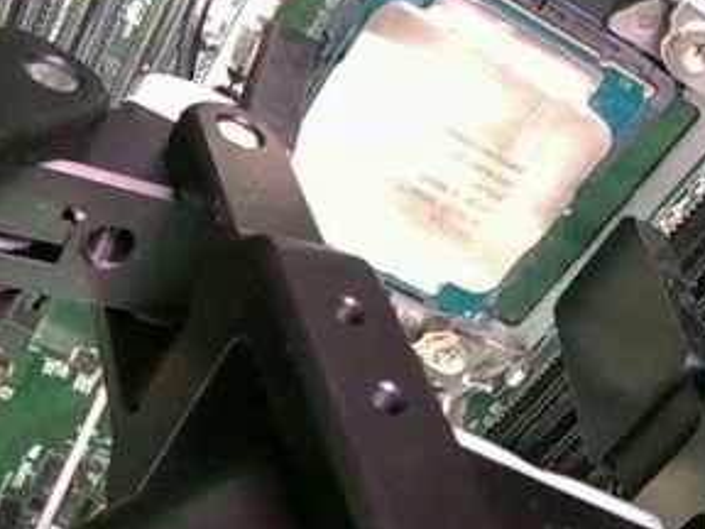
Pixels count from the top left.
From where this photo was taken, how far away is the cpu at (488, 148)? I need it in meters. 0.152 meters
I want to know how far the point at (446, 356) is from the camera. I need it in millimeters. 183 millimeters
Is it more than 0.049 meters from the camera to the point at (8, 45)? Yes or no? yes
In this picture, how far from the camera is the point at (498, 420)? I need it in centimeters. 19.6 centimeters
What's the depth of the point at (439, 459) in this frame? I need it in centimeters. 7.7 centimeters
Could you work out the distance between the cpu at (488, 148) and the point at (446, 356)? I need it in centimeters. 4.7 centimeters
